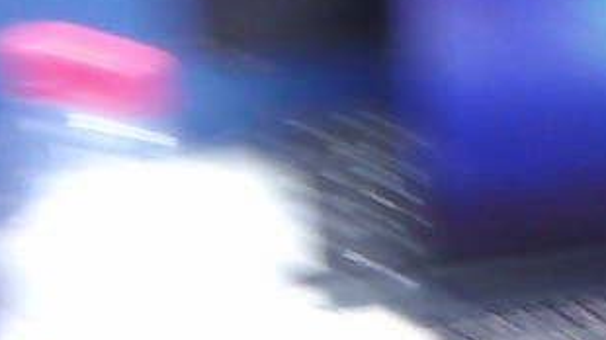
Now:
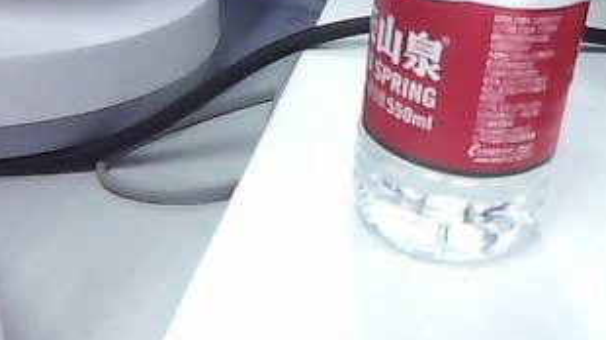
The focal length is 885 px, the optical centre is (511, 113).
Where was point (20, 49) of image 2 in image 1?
out of view
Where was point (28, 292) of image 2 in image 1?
out of view
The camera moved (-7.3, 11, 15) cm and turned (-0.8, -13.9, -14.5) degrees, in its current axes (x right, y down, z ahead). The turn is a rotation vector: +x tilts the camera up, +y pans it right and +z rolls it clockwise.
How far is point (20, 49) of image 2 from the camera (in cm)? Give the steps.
In image 1: out of view, so can't triangulate
Depth ≈ 32.6 cm
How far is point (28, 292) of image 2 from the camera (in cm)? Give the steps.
In image 1: out of view, so can't triangulate
Depth ≈ 29.3 cm
